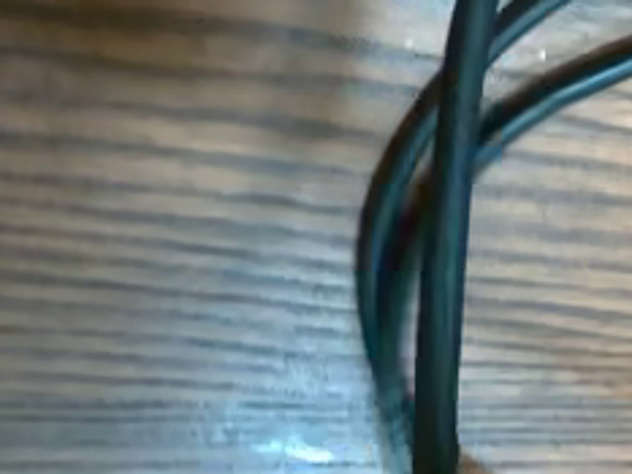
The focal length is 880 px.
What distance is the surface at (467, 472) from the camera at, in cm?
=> The camera is 15.0 centimeters from the surface at (467, 472).
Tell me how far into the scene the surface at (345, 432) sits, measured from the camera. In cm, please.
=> 14.4 centimeters, roughly.
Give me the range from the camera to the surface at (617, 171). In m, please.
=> That's 0.128 meters.
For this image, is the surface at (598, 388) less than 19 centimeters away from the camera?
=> yes
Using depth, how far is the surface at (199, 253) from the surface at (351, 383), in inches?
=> Best guess: 1.3 inches.
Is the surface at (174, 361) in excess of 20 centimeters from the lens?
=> no
